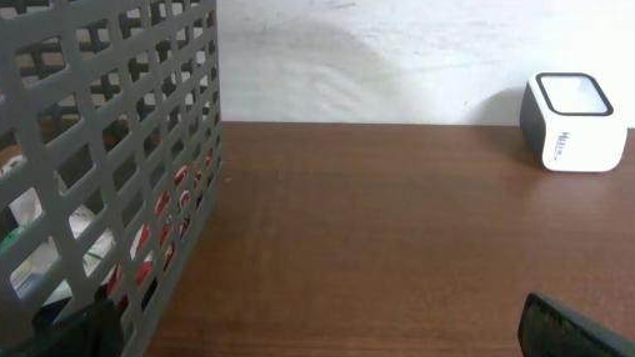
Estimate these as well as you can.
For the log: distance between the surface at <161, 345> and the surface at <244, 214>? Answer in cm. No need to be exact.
16

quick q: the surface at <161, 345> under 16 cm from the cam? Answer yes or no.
No.

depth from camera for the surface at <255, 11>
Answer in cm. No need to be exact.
57

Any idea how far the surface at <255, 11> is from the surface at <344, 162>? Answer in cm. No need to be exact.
25

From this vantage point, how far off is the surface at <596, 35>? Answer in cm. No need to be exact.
53

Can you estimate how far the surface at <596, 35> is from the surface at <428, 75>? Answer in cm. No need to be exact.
22

